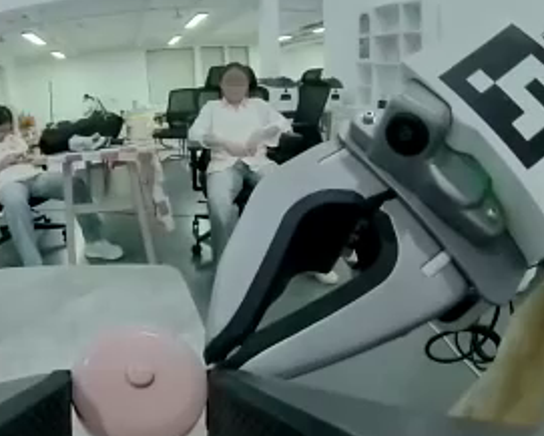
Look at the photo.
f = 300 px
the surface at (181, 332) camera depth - 34 cm.
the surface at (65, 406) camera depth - 7 cm.
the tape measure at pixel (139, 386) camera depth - 8 cm.
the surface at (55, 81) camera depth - 431 cm.
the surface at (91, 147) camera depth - 122 cm.
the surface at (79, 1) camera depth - 288 cm.
